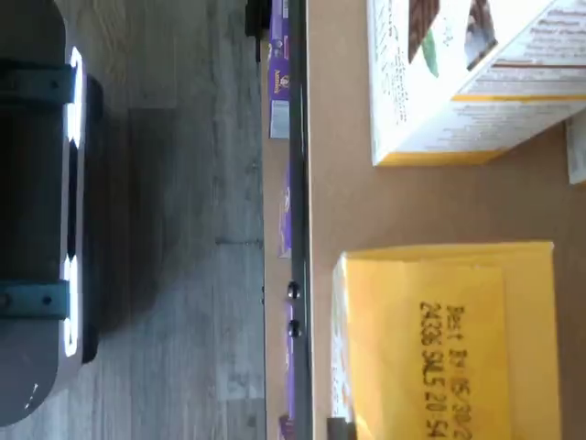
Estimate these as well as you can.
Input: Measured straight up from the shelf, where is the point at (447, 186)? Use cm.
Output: 0 centimeters.
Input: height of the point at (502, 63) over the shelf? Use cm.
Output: 12 centimeters.
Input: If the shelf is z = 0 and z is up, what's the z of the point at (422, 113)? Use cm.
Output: 7 centimeters.
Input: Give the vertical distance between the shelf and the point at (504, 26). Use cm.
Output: 13 centimeters.
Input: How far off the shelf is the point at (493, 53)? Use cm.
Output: 12 centimeters.
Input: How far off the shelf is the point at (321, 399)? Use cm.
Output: 0 centimeters.
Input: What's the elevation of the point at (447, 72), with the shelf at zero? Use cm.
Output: 10 centimeters.
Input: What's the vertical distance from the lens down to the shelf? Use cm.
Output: 25 centimeters.
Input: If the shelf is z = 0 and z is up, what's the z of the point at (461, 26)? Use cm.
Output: 11 centimeters.
